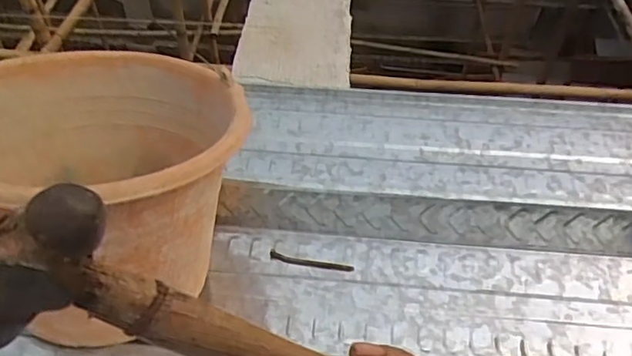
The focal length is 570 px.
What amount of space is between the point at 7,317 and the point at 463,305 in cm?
49.0

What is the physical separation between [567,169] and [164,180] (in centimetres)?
47.8

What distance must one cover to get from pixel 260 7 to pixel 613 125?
0.601m

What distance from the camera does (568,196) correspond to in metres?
0.628

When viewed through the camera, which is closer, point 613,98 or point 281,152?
point 281,152

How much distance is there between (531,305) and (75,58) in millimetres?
545

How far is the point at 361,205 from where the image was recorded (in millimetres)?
643

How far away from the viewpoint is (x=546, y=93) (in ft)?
8.755

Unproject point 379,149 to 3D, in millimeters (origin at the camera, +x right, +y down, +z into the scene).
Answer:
(77, -35, 687)

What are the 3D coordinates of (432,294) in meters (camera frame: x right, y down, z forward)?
(0.122, 0.122, 0.598)

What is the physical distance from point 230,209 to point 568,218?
1.240 feet

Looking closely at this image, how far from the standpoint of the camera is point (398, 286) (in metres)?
0.610

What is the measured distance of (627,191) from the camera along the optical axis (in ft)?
2.077

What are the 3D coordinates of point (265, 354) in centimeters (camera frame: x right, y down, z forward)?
(-1.8, 6.4, 20.6)

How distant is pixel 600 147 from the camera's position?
0.684 metres

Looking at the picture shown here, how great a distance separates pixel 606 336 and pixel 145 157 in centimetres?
51.5

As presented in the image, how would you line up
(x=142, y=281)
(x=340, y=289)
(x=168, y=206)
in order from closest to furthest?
(x=142, y=281) → (x=168, y=206) → (x=340, y=289)

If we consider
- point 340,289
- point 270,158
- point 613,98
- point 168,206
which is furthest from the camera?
point 613,98

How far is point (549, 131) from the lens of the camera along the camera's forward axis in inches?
27.46

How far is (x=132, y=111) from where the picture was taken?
62.5cm

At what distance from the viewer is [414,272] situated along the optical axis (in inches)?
24.55

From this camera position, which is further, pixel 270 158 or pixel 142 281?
pixel 270 158

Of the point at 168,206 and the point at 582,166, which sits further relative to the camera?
the point at 582,166
